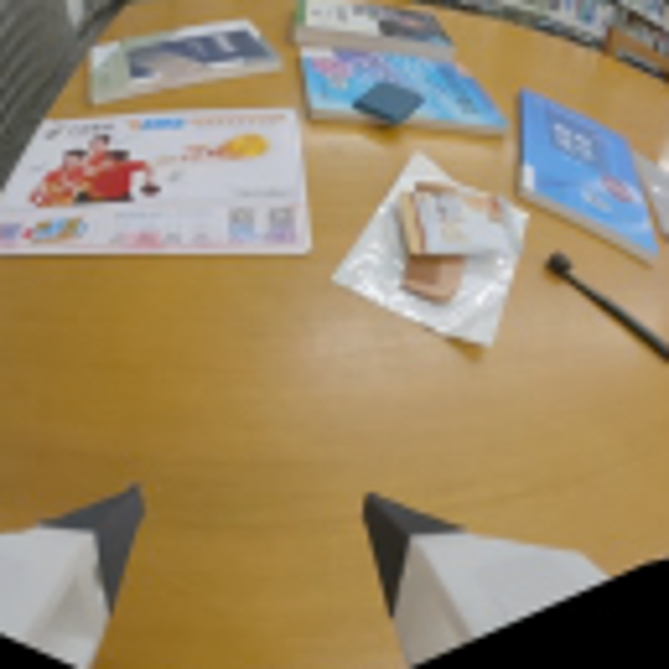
Is the colourful poster at (x=158, y=184) farther from the camera than the teal book at (x=396, y=95)? (Y/N) N
How far does the wooden table at (x=184, y=407) lie from the point of view of this shot, in cm? Leave out the unit. 28.2
At what distance from the camera does the spot at pixel (x=334, y=137) appear, in cm? Leave out the unit. 45.5
what is distance of the spot at pixel (x=604, y=334) to the camera
Report lengths in cm. Leave out the unit. 36.3
Looking at this photo, what's the depth of the spot at pixel (x=490, y=225), in cm? Leave out the unit. 37.6
Which is closer to the camera if you compare the spot at pixel (x=443, y=334) and the spot at pixel (x=516, y=64)? spot at pixel (x=443, y=334)
From the camera, how far is the spot at pixel (x=344, y=246), in cm? Leave out the unit. 37.3
